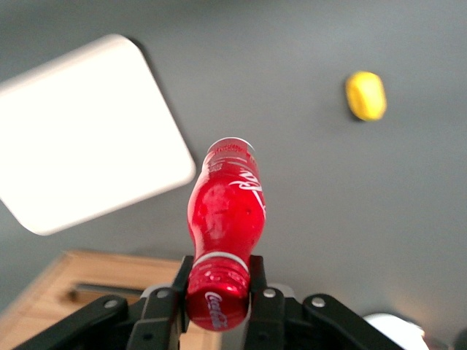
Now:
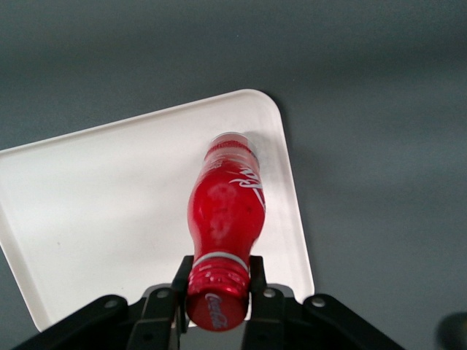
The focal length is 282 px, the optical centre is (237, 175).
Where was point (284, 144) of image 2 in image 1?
[148, 70]
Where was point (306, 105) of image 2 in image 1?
[155, 41]
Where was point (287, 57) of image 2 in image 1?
[134, 10]
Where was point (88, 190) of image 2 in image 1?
[30, 124]
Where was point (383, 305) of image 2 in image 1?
hidden
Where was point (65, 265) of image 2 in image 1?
[30, 180]
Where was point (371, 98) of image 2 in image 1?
[194, 31]
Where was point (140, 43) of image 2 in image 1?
[34, 13]
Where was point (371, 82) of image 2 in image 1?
[191, 20]
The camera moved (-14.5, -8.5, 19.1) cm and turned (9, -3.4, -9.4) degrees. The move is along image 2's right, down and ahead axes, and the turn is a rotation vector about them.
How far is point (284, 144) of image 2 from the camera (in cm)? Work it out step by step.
In image 1: (148, 70)
Lens distortion: small
Without the rotation = (148, 70) rotated by (-9, 3.4, 9.4) degrees = (183, 108)
Parallax in x = 183 - 284 = -101 px
Pixels from centre = 183 - 237 = -54 px
Depth = (focal length * move right - pixels from centre * move ahead) / parallax = (282 * (-14.5) - (-54) * 19.1) / (-101) = (-4089 - (-1031.4)) / (-101) = -3057.6 / (-101) = 30.3 cm
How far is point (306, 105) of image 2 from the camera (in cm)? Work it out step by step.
In image 1: (155, 41)
Lens distortion: small
Without the rotation = (155, 41) rotated by (-9, 3.4, 9.4) degrees = (195, 84)
Parallax in x = 195 - 306 = -111 px
Pixels from centre = 195 - 237 = -42 px
Depth = (focal length * move right - pixels from centre * move ahead) / parallax = (282 * (-14.5) - (-42) * 19.1) / (-111) = (-4089 - (-802.2)) / (-111) = -3286.8 / (-111) = 29.6 cm
